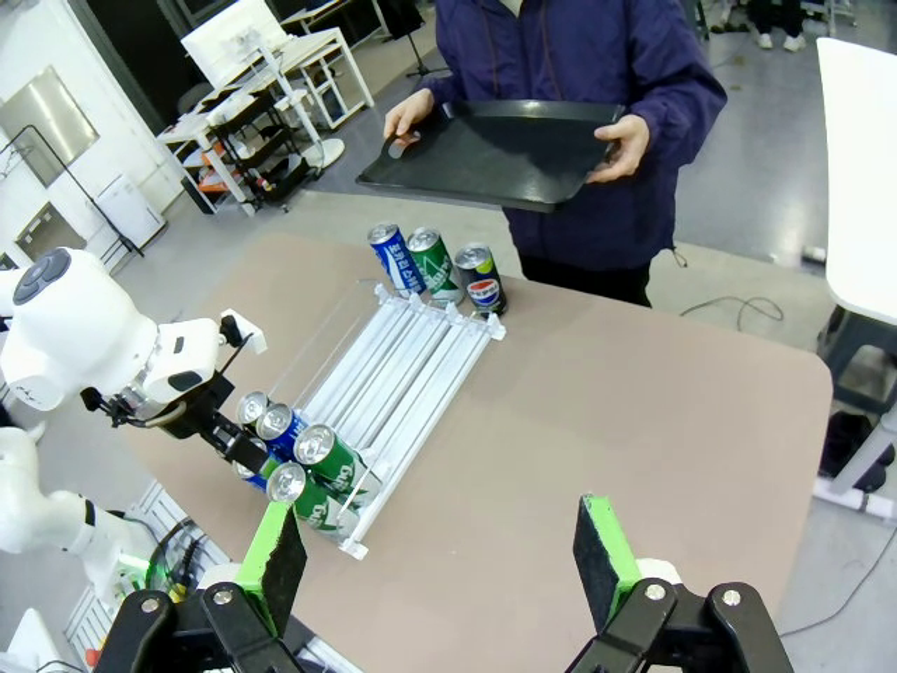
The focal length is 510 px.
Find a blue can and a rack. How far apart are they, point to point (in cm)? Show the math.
Blue can: at (387, 241), depth: about 75.9 cm
Rack: at (381, 389), depth: about 74.7 cm
Difference across the image: about 22.1 cm
Depth difference = 75.9 - 74.7 = 1.2 cm
Straight-line distance = sqrt(difference across the image^2 + depth difference^2) = sqrt(22.1^2 + 1.2^2) = 22.1 cm
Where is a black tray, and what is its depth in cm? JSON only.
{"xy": [524, 154], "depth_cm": 60.5}
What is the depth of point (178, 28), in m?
3.10
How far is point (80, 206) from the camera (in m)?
3.03
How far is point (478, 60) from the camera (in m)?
0.67
